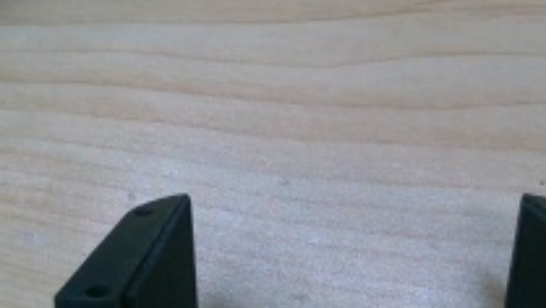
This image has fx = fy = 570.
Input: Would you say the point at (6, 24) or the point at (521, 82) is farther from the camera?
Output: The point at (6, 24)
Input: How far back from the lens is the point at (64, 113)?
Output: 5.5 inches
Input: Tell me the distance between the camera and the point at (108, 163).
Output: 5.1 inches
Input: Estimate depth: the point at (270, 217).
Output: 4.6 inches
Input: The point at (58, 157) — depth?
Output: 5.2 inches
Input: Is the point at (299, 251) less than 3 inches away from where the picture was taken?
Output: No
Input: how far away is the point at (299, 251) from the point at (521, 82)
Output: 2.6 inches
